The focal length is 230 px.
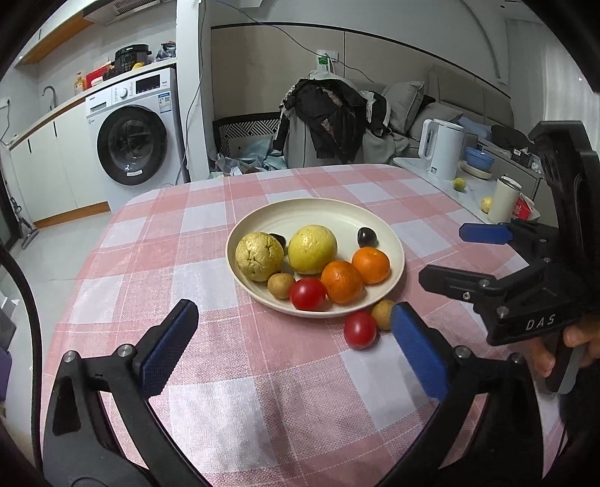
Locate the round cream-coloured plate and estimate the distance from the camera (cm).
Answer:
[390, 232], 26.8 cm

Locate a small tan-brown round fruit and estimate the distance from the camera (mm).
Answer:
(280, 286), 202 mm

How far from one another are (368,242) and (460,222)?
22.3 cm

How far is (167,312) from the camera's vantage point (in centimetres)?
19.8

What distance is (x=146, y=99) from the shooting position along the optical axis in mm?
881

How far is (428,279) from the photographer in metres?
0.133

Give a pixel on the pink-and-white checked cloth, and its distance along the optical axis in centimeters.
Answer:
[150, 262], 25.6 centimeters

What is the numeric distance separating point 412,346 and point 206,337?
0.550ft

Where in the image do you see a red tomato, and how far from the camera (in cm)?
(308, 294), 18.7 cm

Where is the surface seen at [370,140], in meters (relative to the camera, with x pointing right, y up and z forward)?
(0.404, 0.494, 1.096)

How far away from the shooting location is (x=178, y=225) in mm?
325

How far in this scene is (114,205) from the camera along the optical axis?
1.157 m

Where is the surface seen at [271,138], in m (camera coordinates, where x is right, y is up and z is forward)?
(-0.172, 0.752, 1.689)

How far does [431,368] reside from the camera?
63 mm

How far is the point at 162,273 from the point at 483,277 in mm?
303

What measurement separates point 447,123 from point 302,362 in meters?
0.927

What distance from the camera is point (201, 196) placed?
406 mm

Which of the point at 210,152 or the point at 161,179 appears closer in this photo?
the point at 161,179

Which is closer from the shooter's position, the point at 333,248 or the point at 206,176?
the point at 333,248

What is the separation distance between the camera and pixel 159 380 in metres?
0.064

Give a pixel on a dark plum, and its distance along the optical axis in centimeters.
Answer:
(366, 237), 26.6 centimeters

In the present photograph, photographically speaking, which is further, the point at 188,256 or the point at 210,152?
the point at 210,152
